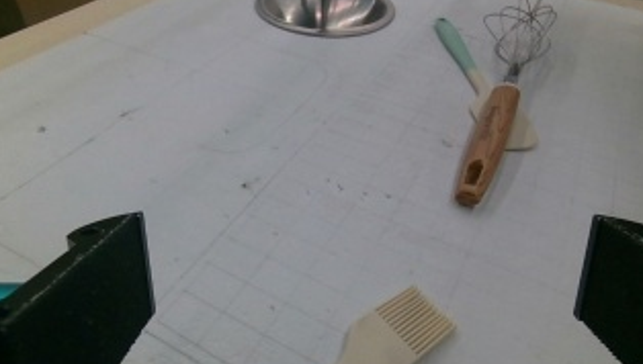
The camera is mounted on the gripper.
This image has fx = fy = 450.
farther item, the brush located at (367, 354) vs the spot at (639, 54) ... spot at (639, 54)
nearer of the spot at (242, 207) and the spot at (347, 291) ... spot at (347, 291)
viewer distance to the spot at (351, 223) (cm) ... 25.8
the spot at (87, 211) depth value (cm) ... 25.4
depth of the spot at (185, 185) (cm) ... 27.5
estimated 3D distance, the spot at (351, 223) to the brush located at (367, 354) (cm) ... 8.3
